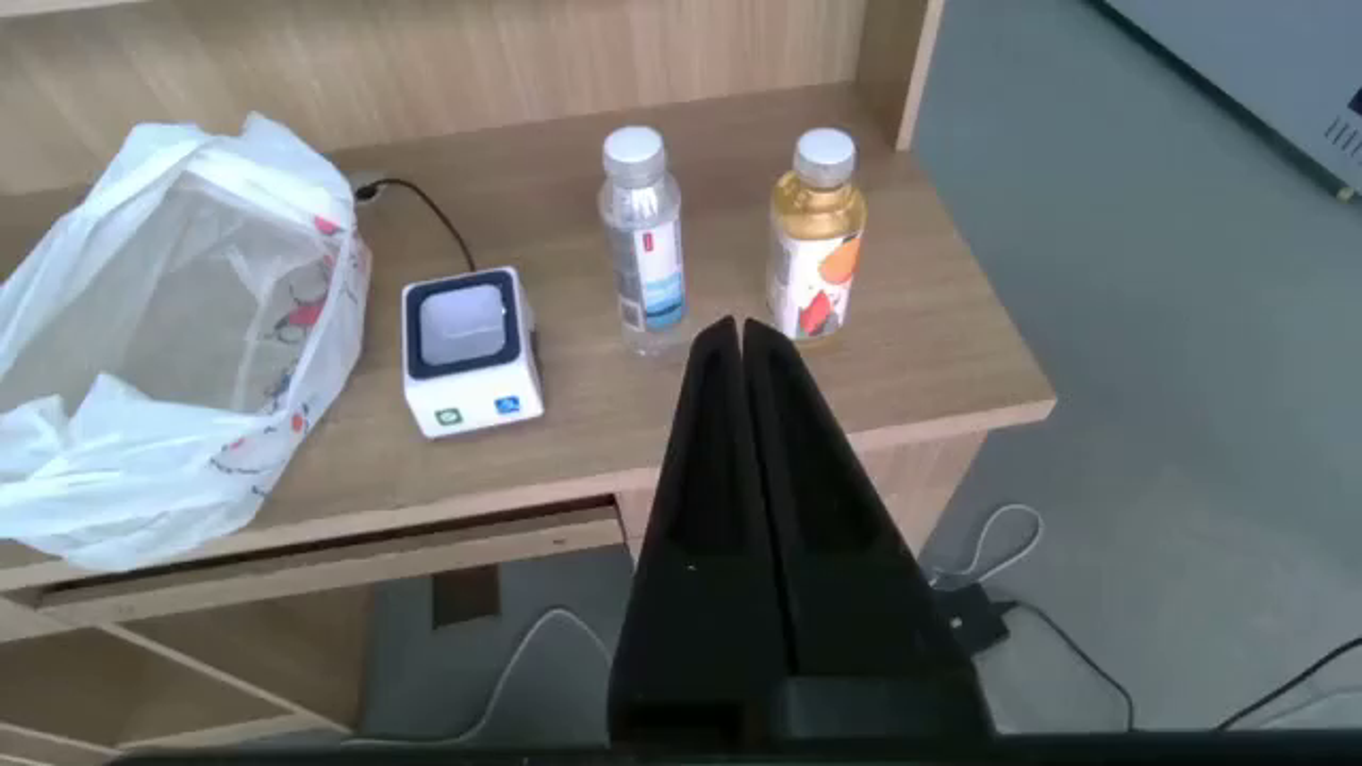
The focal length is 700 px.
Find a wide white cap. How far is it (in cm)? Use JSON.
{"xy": [824, 150], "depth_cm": 44.3}
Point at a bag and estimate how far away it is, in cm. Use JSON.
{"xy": [196, 243], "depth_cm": 59.5}
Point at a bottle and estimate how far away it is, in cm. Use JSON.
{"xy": [816, 201], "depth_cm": 46.1}
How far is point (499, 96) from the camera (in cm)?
79.2
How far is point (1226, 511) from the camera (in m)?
1.299
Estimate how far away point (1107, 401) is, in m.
1.444
